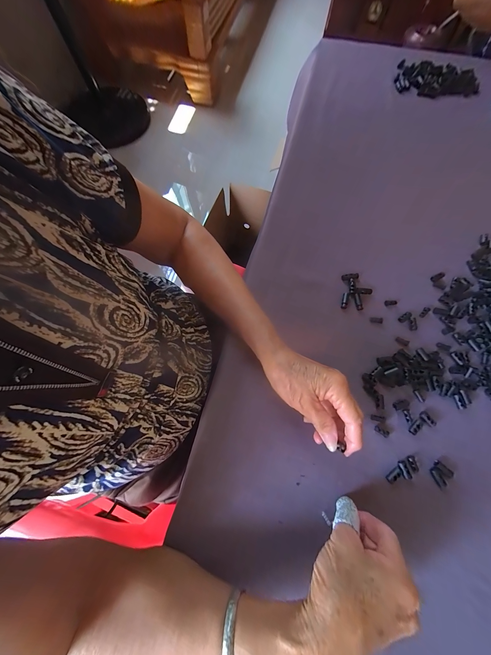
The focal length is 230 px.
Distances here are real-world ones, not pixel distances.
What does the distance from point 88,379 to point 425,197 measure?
3.451ft

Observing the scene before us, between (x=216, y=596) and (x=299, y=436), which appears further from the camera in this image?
(x=299, y=436)

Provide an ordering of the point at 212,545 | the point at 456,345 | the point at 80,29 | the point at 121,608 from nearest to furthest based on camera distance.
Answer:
the point at 121,608 → the point at 212,545 → the point at 456,345 → the point at 80,29

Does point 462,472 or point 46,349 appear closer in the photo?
point 46,349

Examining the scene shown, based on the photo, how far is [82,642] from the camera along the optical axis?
0.188 m

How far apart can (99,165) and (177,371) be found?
22.8 cm

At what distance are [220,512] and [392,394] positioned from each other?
10.16 inches

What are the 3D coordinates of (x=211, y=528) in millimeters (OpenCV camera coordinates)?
(-39, 226, 260)

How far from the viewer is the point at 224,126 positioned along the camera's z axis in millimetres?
1353

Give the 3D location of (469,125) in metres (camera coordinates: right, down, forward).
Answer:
(0.515, -0.464, 0.534)

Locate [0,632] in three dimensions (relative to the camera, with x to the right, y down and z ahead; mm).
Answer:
(-180, 224, 171)

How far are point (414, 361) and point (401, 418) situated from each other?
0.080 m

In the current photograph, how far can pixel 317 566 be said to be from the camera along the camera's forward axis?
0.204m

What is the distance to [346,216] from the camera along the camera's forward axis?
99.3 cm

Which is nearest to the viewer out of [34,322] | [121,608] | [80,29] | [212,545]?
[34,322]

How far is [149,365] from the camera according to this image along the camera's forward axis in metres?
0.276

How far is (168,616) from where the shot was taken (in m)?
0.193

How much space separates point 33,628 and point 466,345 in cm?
54.2

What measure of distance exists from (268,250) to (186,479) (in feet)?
4.033

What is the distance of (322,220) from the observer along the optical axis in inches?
42.25

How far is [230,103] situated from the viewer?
4.236 feet

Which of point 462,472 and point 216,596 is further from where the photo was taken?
point 462,472

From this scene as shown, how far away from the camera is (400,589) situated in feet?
0.603
